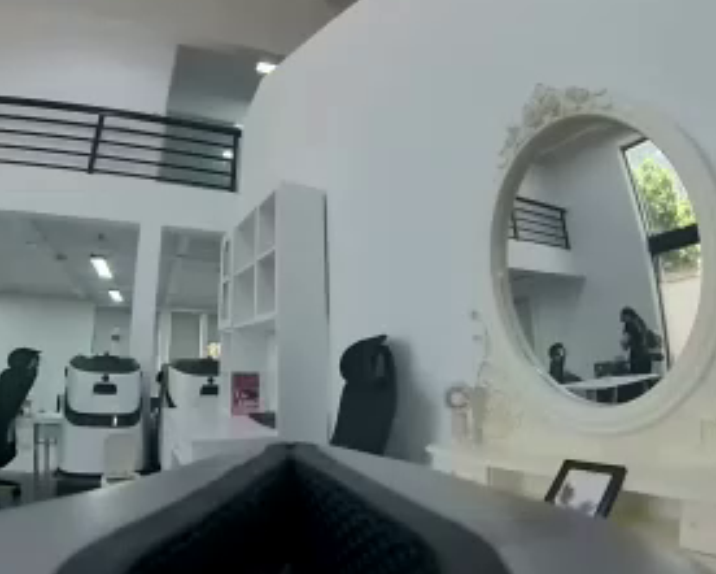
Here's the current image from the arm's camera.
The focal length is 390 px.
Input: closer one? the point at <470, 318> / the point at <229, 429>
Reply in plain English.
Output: It looks like the point at <470, 318> is nearer.
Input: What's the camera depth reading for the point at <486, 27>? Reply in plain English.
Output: It's about 0.99m away.
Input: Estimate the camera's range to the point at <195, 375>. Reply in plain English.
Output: Roughly 2.73m.
